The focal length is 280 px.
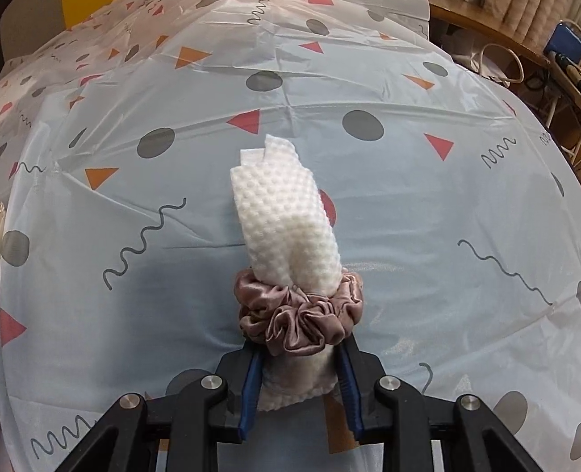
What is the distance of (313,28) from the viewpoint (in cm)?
25.6

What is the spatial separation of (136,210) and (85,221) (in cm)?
4.4

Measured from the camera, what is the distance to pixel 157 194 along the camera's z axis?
156 millimetres

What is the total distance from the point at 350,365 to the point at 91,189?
0.198 meters

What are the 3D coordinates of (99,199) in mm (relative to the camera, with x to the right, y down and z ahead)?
(-131, -27, 155)

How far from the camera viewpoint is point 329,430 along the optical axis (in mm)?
99

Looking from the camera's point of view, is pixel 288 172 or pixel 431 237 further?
pixel 431 237

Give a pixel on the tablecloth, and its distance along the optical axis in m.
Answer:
[440,223], 0.149 m

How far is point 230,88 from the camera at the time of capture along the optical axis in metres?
0.201

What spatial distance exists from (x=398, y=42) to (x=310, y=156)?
0.864 ft

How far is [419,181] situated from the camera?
0.162 meters

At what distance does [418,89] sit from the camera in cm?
21.3

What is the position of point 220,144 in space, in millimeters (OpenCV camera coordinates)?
(-47, -62, 173)

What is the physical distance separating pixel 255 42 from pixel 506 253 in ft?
0.911

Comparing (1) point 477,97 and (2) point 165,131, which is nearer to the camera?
(2) point 165,131

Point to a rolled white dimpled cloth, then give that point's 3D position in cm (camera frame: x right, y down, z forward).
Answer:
[288,223], at (-0.1, -0.5, 10.8)

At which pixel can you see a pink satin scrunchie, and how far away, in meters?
(301, 314), 0.094 meters

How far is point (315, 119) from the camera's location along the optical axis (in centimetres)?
18.4

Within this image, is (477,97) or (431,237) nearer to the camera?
(431,237)

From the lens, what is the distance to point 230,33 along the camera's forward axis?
210mm
